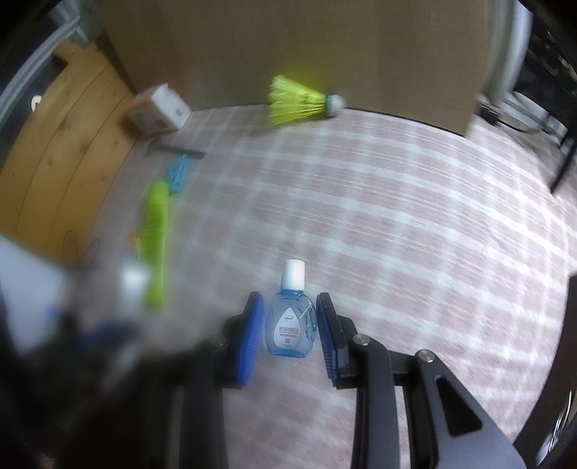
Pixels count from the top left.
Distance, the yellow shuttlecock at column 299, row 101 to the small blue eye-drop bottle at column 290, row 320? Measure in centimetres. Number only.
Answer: 20.6
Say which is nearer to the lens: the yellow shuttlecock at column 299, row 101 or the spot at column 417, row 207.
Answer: spot at column 417, row 207
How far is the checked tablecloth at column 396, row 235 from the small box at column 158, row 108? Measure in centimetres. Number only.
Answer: 35.5
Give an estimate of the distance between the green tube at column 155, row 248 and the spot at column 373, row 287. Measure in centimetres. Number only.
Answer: 22.0
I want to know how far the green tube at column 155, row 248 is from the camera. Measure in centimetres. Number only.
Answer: 21.4
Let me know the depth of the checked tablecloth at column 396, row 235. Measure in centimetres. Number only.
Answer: 16.3
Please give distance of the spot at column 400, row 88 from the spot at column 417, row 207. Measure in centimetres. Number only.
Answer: 12.5
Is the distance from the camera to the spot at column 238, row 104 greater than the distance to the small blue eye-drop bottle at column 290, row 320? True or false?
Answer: true
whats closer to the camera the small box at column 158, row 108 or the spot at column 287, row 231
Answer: spot at column 287, row 231
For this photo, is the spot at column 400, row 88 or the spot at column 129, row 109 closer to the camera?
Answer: spot at column 400, row 88
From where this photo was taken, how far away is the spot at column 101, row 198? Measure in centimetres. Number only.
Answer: 30.5
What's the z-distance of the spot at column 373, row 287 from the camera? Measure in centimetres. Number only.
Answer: 15.6
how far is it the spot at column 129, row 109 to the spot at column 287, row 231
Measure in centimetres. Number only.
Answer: 34.7
